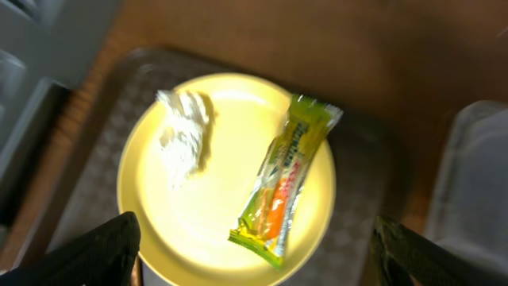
How much farther forward along the gripper's pointing direction is the yellow plate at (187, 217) than the fingertips, in inches? 4.4 inches
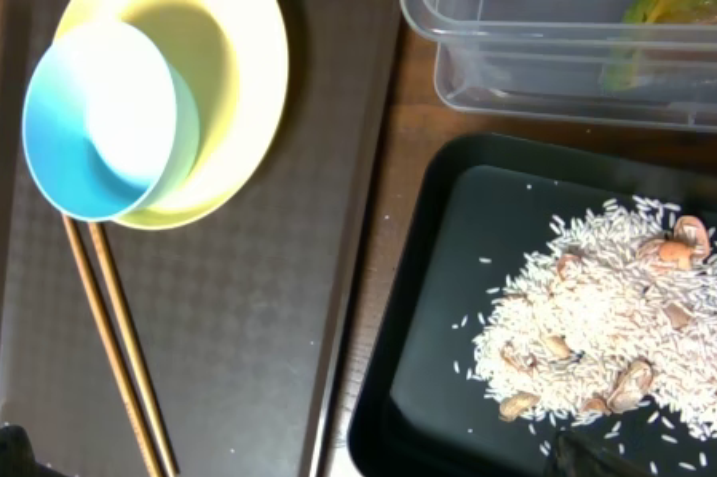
How much farther forward along the gripper's pointing direction is the yellow plate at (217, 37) than the fingertips, in inches? 11.4 inches
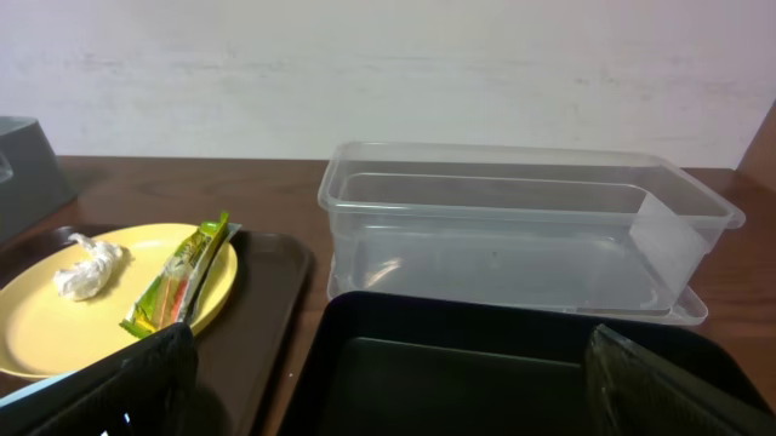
How much farther forward along the gripper's pointing direction is the yellow plate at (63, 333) than the fingertips, in inches? 6.4 inches
